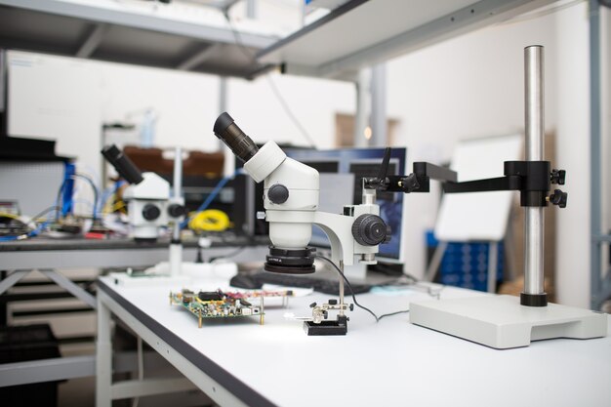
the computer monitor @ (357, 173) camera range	76 inches
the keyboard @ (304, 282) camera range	71 inches
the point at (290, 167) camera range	53 inches
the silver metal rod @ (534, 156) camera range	57 inches
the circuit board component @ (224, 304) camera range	57 inches
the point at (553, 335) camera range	53 inches
